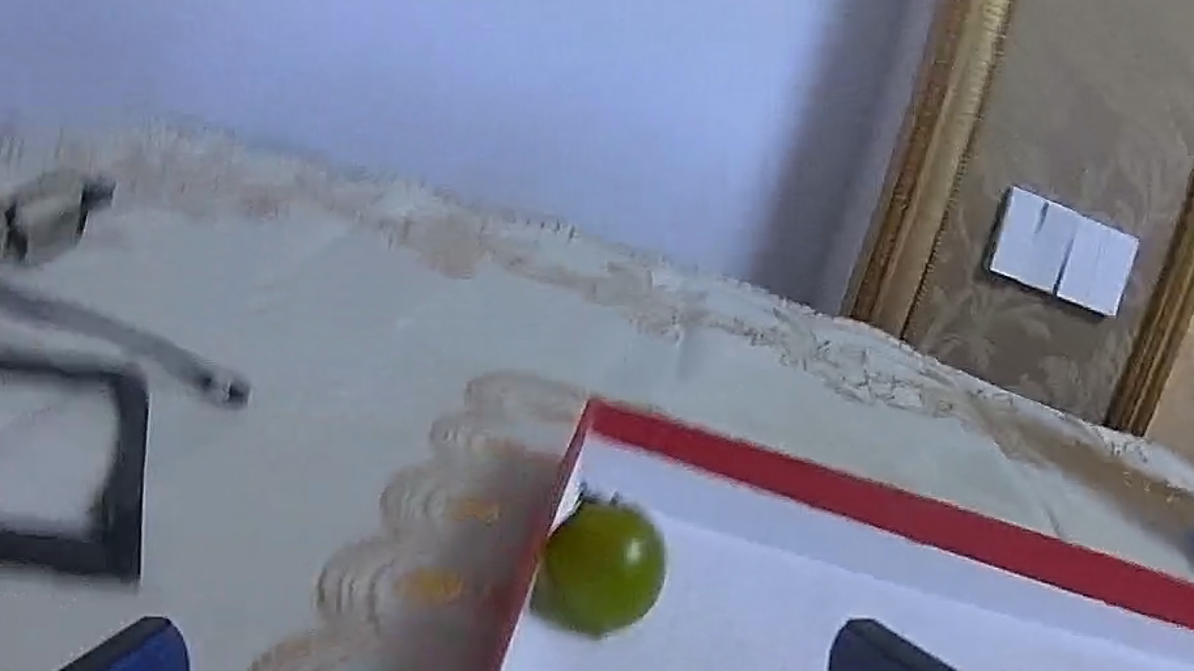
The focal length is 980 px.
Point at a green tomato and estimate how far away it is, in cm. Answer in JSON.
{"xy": [602, 567], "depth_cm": 25.3}
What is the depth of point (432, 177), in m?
0.983
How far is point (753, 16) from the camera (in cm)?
91.4
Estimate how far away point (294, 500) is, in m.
0.291
